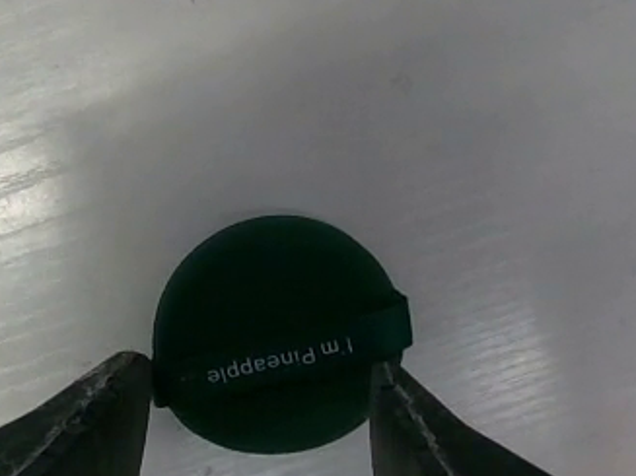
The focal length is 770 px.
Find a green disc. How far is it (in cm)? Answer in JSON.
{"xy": [279, 313], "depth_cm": 15.3}
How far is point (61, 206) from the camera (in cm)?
15.1
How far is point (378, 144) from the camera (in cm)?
15.5
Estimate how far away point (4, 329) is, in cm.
15.7
